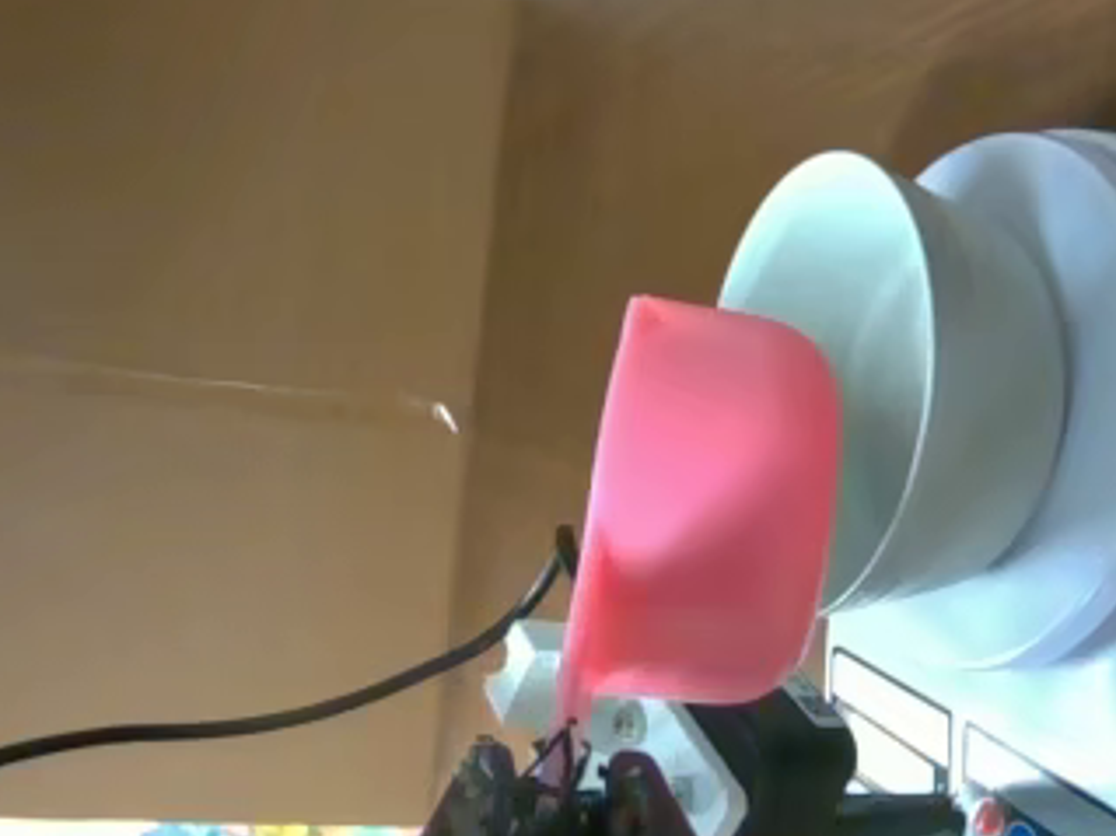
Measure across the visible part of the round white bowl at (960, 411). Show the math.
True size ≈ 10.6 cm
Opposite edges: (838, 156), (976, 567)
Size in the image = √((976 - 838)² + (567 - 156)²) = 434 px
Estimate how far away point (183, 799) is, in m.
1.04
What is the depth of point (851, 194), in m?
0.29
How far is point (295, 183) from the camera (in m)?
1.05
